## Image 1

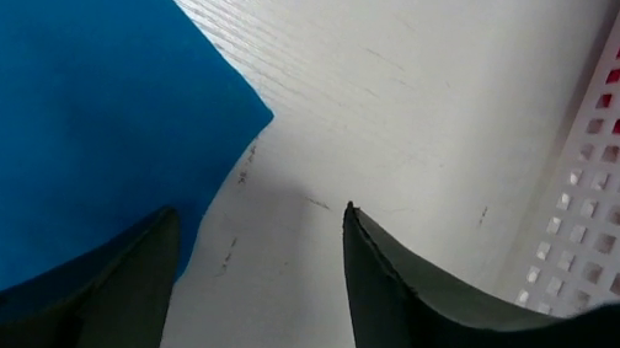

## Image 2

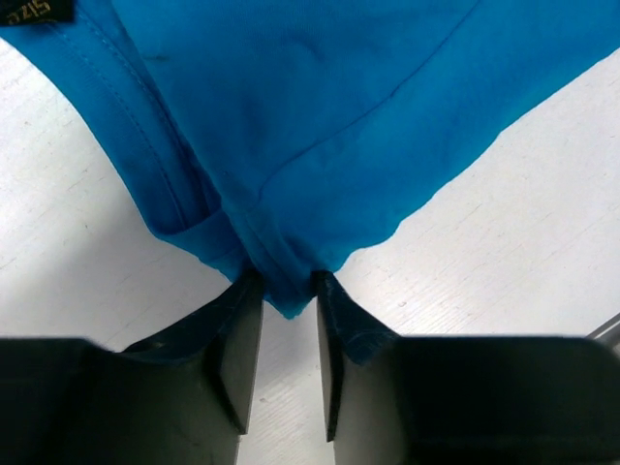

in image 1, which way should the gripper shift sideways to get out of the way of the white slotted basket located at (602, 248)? Left
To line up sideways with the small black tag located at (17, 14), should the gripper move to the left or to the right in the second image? Left
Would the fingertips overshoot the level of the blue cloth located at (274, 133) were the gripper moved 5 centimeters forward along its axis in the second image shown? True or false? True
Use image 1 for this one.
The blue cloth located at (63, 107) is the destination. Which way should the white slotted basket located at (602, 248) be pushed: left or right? Left
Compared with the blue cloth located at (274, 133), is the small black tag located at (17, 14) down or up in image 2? Up
